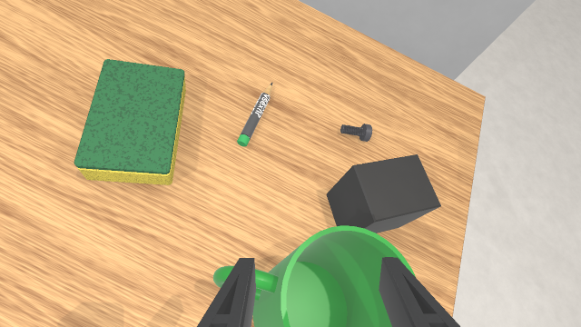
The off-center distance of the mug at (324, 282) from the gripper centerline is 0.02 metres right.
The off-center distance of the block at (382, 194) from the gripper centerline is 0.06 metres right.
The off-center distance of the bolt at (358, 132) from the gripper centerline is 0.06 metres right.
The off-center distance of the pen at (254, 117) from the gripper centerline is 0.05 metres left.
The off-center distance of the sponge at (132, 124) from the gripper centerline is 0.14 metres left.
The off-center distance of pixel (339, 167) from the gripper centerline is 0.04 metres right.
